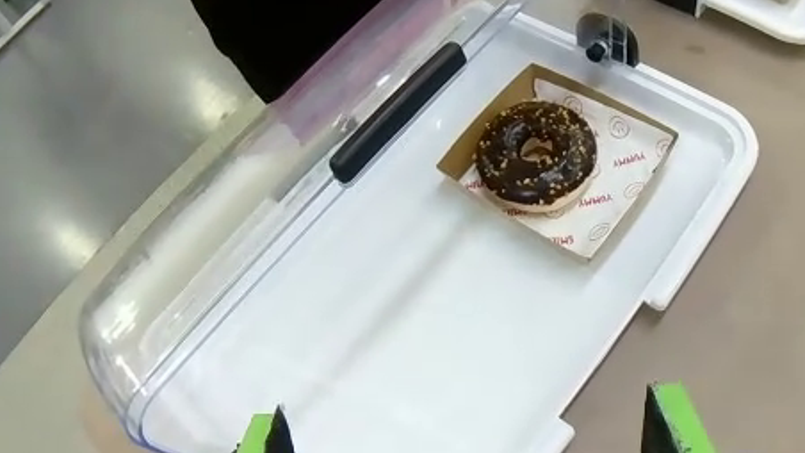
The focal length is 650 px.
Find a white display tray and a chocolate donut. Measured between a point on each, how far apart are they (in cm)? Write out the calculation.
White display tray: pixel (424, 339), depth ≈ 45.8 cm
Chocolate donut: pixel (535, 154), depth ≈ 49.1 cm
Gap in the image plane ≈ 16.0 cm
Depth gap = 49.1 - 45.8 = 3.3 cm
Straight-line distance = √(gap in the image plane² + depth gap²) = √(16.0² + 3.3²) = 16.3 cm
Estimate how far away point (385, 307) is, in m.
0.48
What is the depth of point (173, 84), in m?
2.03
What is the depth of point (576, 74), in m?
0.54
